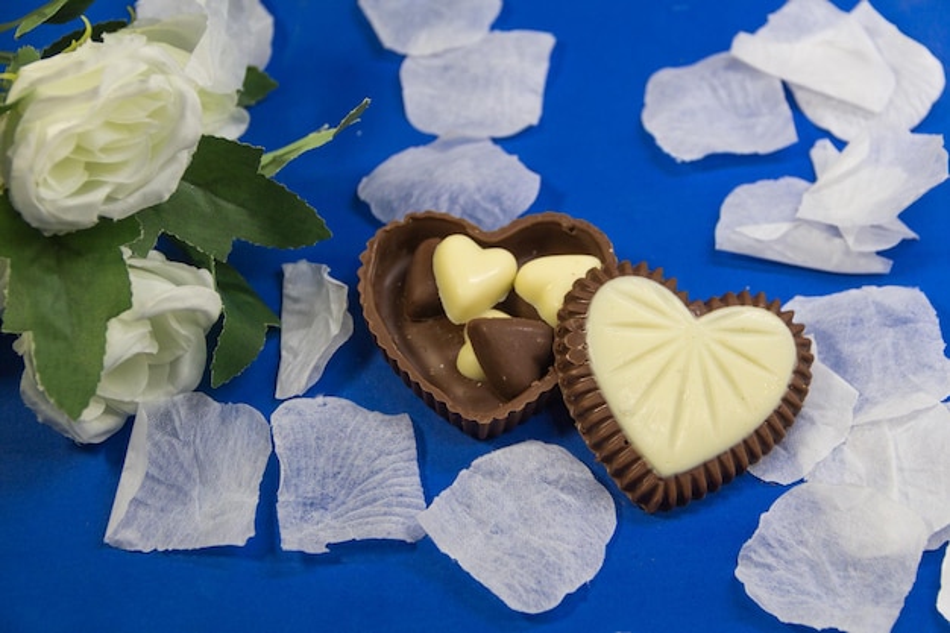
[request] Please tell me the depth of the white chocolate heart at (685, 371) as seen from the camera.
[A] 8.6 in
[B] 18.1 in
[reply] [B]
[request] Let's figure out how wide the white chocolate heart at (685, 371) is.
[A] 3.1 in
[B] 4.5 in
[C] 2.1 in
[D] 6.6 in
[reply] [C]
[request] Please check if the heart-shaped chocolate at (440, 333)'s width goes beyond 5 in.
[A] Yes
[B] No
[reply] [B]
[request] Length of the white rose at (138, 349)?
[A] 1.0 in
[B] 2.3 in
[C] 3.4 in
[D] 1.5 in
[reply] [B]
[request] Tell me the width of the white tissue petal at (525, 524) in the real world.
[A] 1.3 in
[B] 2.0 in
[C] 0.8 in
[D] 3.2 in
[reply] [B]
[request] For this image, determine the depth of the heart-shaped chocolate at (440, 333).
[A] 30.5 in
[B] 19.5 in
[C] 7.9 in
[D] 12.4 in
[reply] [B]
[request] How much distance separates the camera from the white tissue petal at (525, 524)?
[A] 6.6 in
[B] 30.4 in
[C] 10.9 in
[D] 18.2 in
[reply] [D]
